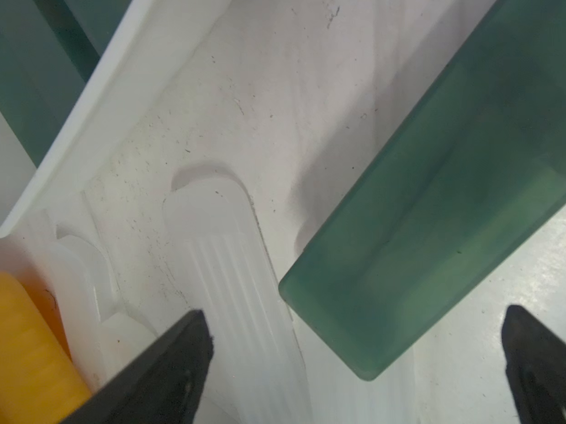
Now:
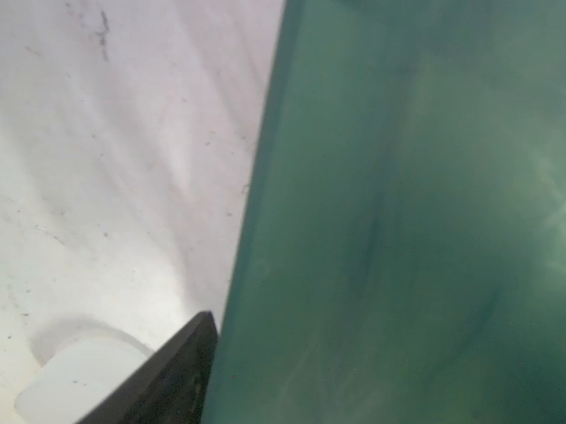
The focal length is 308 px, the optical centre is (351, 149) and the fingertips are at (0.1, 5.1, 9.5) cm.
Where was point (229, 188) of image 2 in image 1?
[354, 112]
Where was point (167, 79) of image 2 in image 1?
[353, 46]
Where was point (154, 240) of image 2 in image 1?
[296, 129]
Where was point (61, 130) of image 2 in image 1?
[283, 52]
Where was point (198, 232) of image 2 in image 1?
[324, 132]
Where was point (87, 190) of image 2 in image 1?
[276, 88]
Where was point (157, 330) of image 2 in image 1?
[264, 188]
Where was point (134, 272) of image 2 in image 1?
[273, 144]
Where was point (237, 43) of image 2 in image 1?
[395, 43]
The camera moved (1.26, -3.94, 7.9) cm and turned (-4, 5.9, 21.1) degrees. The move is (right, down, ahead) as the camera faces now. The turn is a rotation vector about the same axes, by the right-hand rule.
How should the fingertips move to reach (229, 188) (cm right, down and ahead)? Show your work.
Same point in image 1: (354, 112)
Lens distortion: small, but non-square pixels can throw off triangulation
Estimated depth ~ 9.6 cm
Right of the camera = (x - centre x) * depth / focal length = (229 - 351) * 9.6 / 308 = -3.8 cm
Down from the camera = (y - centre y) * depth / focal length = (188 - 149) * 9.6 / 308 = 1.2 cm
From the fingertips = (right, down, depth) - fingertips = (-3.8, 1.2, 9.6) - (0.1, 5.1, 9.5) = (-3.9, -3.9, 0.1) cm
If I closed now, would that point be between the fingertips? no
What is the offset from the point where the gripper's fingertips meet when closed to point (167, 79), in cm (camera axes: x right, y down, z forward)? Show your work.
Same point in image 1: (353, 46)
Lens distortion: small
Corrected for the turn = (353, 46) rotated by (4, -5.9, -21.1) degrees = (279, 33)
Shift in x = 279 - 167 = 112 px
Pixels from centre = 279 - 351 = -72 px
Depth = (focal length * move right - pixels from centre * move ahead) / shift = (308 * 1.26 - (-72) * 7.9) / 112 = (388.08 - (-568.8)) / 112 = 956.88 / 112 = 8.5 cm
Right of the camera = (x - centre x) * depth / focal length = (167 - 351) * 8.5 / 308 = -5.1 cm
Down from the camera = (y - centre y) * depth / focal length = (79 - 149) * 8.5 / 308 = -1.9 cm
From the fingertips = (right, down, depth) - fingertips = (-5.1, -1.9, 8.5) - (0.1, 5.1, 9.5) = (-5.2, -7.0, -1.0) cm
If I closed now, would that point be between the fingertips? no
